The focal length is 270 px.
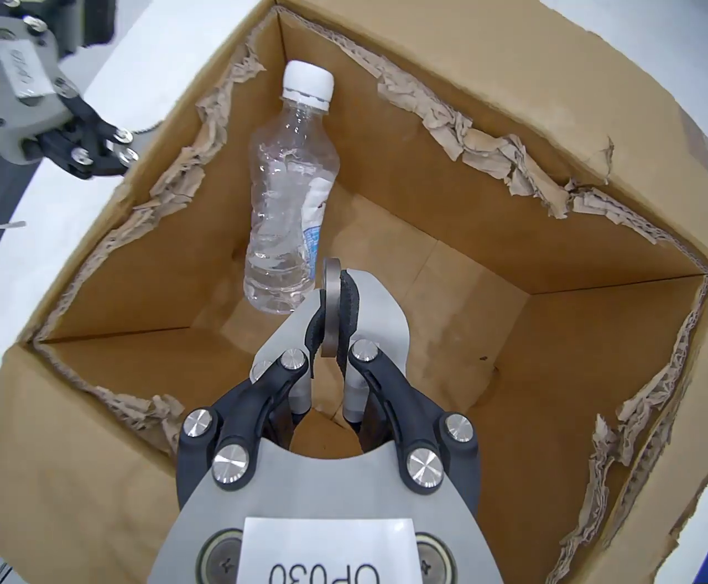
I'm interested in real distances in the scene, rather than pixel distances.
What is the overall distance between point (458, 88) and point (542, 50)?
0.210 feet

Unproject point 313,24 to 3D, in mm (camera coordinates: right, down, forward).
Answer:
(-15, -177, 170)

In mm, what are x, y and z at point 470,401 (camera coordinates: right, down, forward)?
(201, 176, 390)

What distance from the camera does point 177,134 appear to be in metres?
0.175

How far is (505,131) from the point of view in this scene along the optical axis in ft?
0.519

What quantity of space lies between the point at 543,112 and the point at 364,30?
12.0cm

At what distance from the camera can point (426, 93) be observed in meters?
0.166

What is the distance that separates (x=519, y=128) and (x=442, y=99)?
0.051 metres

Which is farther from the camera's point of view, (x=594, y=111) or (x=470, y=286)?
(x=470, y=286)

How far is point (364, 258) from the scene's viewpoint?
1.318 feet

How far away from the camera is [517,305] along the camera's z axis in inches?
15.52

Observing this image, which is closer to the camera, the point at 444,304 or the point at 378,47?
the point at 378,47

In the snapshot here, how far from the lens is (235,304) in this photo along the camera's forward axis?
15.77 inches

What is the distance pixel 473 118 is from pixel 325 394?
35.8 centimetres

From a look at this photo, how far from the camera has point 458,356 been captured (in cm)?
39.5

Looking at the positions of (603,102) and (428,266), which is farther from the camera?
(428,266)

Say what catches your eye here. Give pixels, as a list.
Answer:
- clear bottle (287, 221)
- thin metal disc (330, 288)

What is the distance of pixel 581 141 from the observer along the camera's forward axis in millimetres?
143
